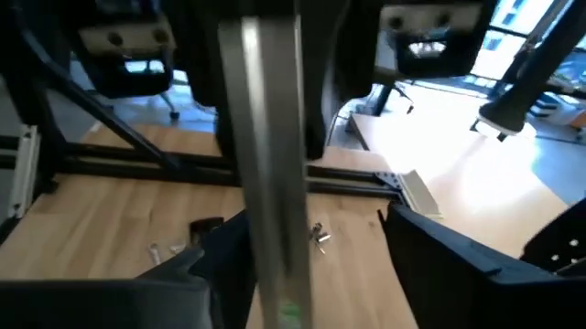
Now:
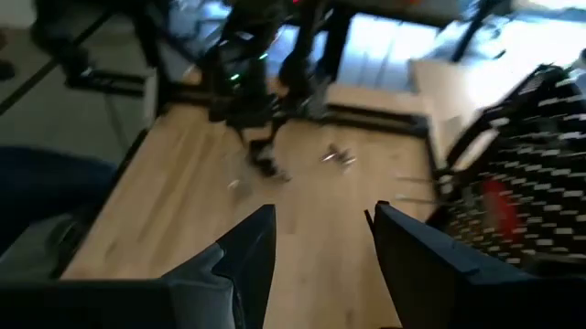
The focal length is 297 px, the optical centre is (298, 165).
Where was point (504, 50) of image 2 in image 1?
[412, 106]
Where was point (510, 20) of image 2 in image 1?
[411, 85]
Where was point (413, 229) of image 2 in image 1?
on the gripper
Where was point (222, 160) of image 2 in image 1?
[149, 255]
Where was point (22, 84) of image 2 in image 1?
out of view
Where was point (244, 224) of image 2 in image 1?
on the gripper
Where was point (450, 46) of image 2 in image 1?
[368, 104]
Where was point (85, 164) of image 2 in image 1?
out of view
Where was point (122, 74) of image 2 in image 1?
out of view
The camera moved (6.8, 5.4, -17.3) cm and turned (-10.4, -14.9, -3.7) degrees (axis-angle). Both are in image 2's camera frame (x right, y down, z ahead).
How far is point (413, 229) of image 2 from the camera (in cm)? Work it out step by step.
In image 1: it moves with the camera, so can't triangulate
Depth ≈ 8.1 cm
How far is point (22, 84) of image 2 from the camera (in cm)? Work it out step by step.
In image 1: out of view, so can't triangulate
Depth ≈ 188.4 cm
